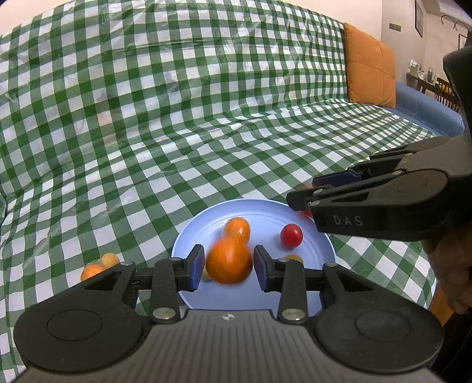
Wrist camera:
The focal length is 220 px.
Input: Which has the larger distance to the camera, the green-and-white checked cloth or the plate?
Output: green-and-white checked cloth
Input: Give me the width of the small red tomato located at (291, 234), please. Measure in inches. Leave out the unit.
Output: 1.2
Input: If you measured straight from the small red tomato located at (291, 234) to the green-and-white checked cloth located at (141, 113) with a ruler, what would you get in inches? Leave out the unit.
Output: 17.5
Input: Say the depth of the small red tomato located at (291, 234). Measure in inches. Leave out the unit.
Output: 10.9
